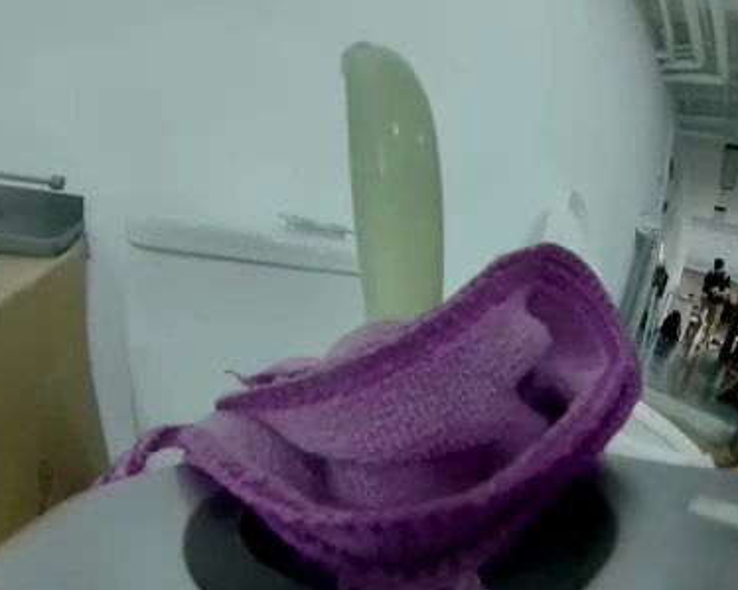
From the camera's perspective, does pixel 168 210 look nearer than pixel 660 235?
Yes

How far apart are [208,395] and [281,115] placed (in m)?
0.420

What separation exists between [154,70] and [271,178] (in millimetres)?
246

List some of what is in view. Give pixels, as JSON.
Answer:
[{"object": "brush", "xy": [395, 180]}, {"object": "cloth", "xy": [423, 427]}]

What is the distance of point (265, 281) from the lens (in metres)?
0.282

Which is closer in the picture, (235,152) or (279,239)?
(279,239)

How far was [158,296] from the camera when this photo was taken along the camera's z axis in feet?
0.778

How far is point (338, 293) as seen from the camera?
0.325m

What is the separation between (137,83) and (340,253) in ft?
1.299

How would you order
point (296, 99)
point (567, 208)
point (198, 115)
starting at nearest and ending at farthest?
point (198, 115) → point (296, 99) → point (567, 208)

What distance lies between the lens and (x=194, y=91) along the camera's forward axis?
1.153ft

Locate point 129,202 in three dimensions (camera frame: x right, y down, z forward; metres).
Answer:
(-0.352, -0.130, 0.360)

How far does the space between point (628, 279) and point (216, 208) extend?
8.226ft

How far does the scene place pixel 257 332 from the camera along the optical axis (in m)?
0.294

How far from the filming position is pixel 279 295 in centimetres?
29.3

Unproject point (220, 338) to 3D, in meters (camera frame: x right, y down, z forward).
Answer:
(-0.146, 0.043, 0.276)

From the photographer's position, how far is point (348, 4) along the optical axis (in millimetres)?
397

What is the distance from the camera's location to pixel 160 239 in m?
0.223
